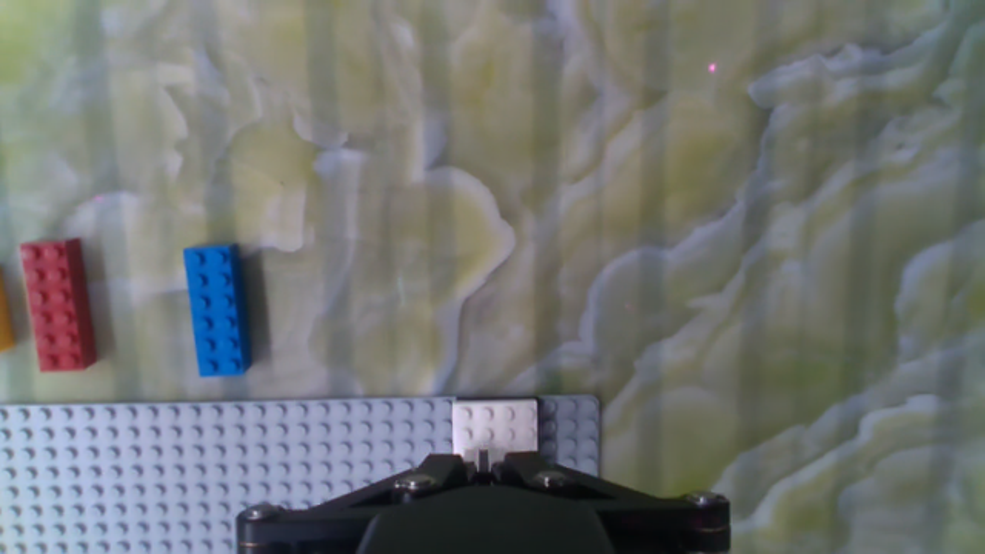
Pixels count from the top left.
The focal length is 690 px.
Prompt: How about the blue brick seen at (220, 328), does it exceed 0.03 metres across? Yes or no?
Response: no

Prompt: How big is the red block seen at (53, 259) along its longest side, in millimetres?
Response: around 46 millimetres

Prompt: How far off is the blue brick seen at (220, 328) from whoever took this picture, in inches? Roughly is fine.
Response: About 10 inches from the camera.

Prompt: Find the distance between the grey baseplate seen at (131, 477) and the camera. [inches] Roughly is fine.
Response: It's 10 inches away.

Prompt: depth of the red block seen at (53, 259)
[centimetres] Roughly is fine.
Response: Somewhere near 24 centimetres.

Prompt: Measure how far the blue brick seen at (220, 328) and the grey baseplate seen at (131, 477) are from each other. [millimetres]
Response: Just about 73 millimetres.

